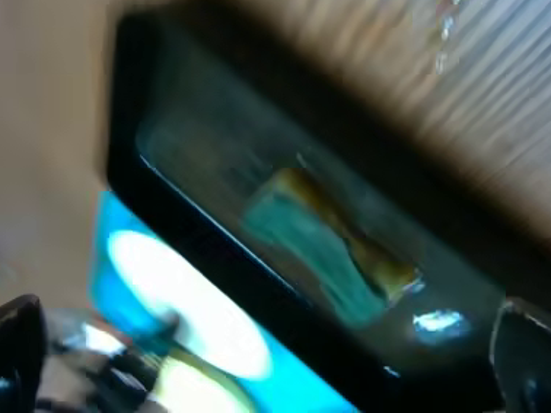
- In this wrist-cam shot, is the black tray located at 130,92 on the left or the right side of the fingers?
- Left, as far as I can tell.
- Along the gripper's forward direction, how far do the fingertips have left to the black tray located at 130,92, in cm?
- The black tray located at 130,92 is 20.4cm ahead.
